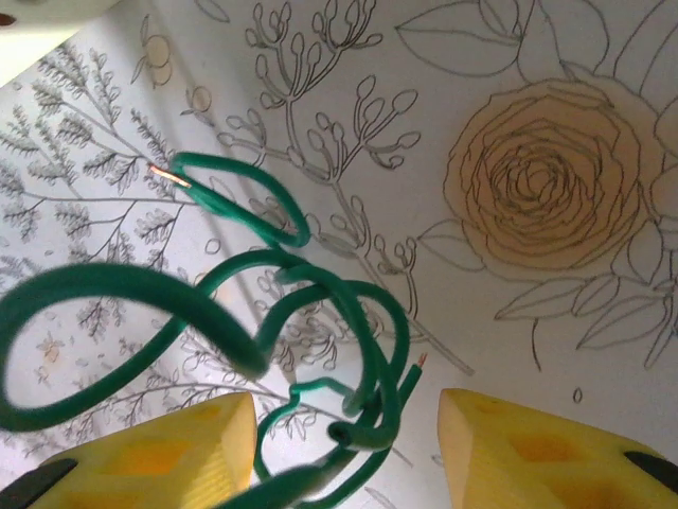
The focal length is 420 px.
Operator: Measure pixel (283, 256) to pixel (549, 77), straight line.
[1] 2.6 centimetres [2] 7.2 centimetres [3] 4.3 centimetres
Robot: [2] 7.2 centimetres
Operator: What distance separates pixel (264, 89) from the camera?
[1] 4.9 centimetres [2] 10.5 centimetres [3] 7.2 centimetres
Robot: [2] 10.5 centimetres
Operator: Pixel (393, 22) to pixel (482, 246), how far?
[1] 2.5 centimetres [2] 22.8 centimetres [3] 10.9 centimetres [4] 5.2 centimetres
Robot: [4] 5.2 centimetres
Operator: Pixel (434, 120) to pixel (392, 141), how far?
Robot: 1.0 centimetres
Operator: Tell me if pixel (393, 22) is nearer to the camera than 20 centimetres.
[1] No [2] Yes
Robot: [2] Yes
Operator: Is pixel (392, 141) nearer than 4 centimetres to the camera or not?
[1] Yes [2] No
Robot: [2] No
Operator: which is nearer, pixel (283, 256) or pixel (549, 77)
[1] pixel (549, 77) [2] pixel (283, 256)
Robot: [1] pixel (549, 77)
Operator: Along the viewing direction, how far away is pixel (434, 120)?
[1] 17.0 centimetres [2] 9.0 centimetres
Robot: [2] 9.0 centimetres
